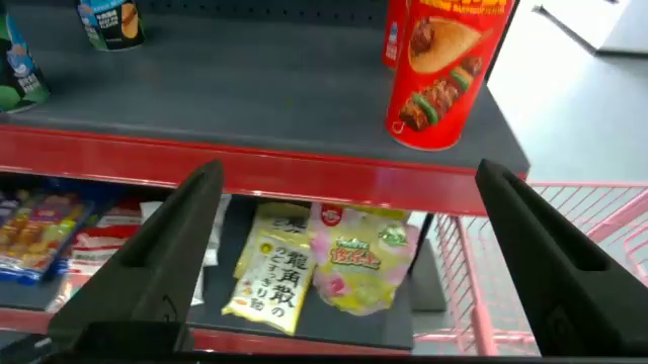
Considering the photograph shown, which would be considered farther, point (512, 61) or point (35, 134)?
point (512, 61)

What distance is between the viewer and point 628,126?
2.17 metres

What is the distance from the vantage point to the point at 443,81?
0.23 m

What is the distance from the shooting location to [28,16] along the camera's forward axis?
48.1 cm

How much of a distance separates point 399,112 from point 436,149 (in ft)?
0.14

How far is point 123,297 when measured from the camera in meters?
0.07

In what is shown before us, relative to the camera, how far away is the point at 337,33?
46.4cm

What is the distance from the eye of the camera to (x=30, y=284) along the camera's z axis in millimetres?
612

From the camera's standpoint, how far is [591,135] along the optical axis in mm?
2082

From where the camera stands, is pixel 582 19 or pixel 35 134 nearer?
pixel 35 134

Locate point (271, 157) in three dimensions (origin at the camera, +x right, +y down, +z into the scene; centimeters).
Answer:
(-4.1, -2.0, 26.0)

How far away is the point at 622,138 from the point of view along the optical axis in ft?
6.86

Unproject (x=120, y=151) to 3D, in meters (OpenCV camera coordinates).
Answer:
(-0.164, -0.026, 0.266)

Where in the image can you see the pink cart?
(597,187)

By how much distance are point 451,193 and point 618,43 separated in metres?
3.88

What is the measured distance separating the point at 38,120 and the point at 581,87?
10.369 feet

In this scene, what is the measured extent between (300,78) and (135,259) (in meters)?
0.30

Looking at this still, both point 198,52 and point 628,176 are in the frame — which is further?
point 628,176
